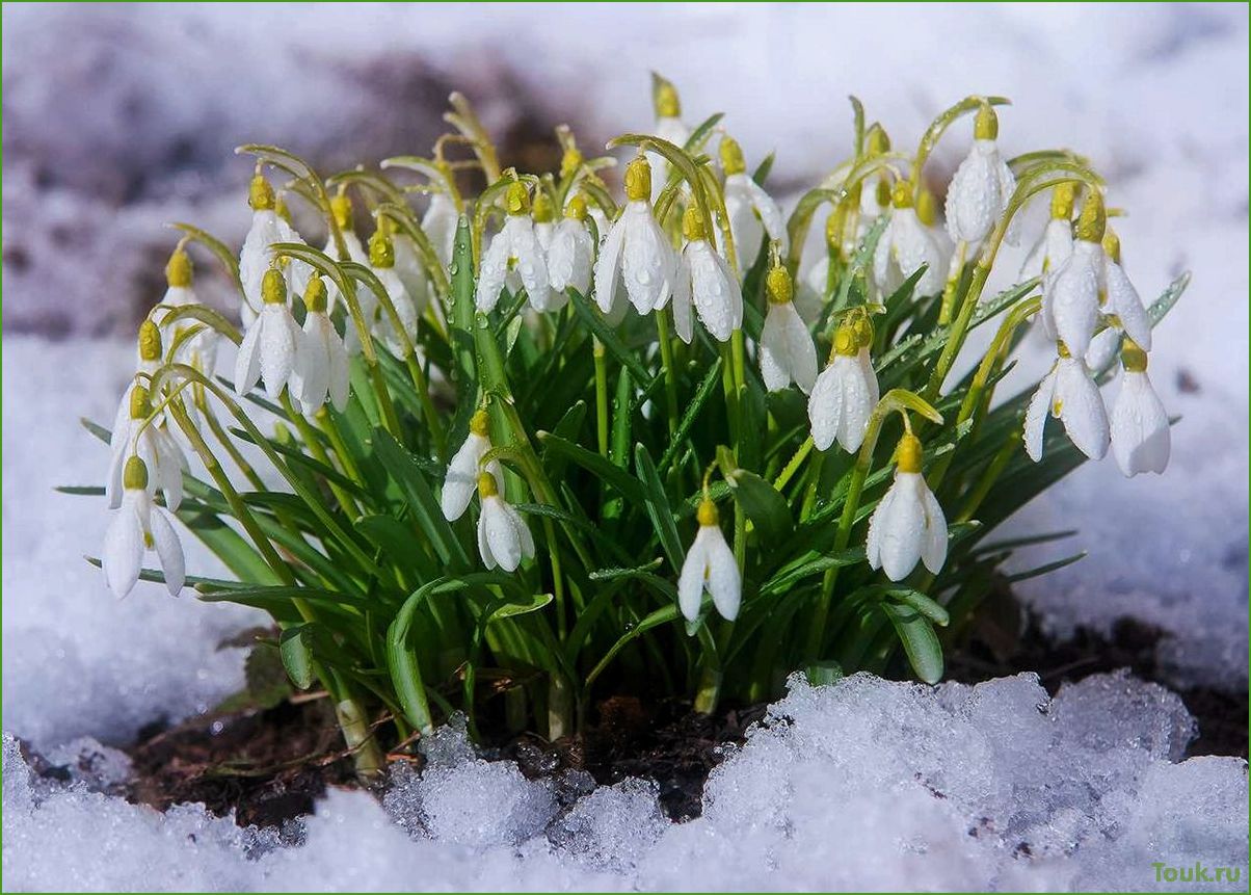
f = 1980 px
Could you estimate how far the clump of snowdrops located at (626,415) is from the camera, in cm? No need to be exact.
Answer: 40
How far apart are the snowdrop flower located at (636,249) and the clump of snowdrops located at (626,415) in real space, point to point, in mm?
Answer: 51
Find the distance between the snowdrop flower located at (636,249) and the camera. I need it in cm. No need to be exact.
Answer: 36
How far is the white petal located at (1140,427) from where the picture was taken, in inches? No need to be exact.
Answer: 14
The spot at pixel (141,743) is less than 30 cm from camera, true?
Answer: no
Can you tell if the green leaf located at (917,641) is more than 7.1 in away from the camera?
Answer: yes
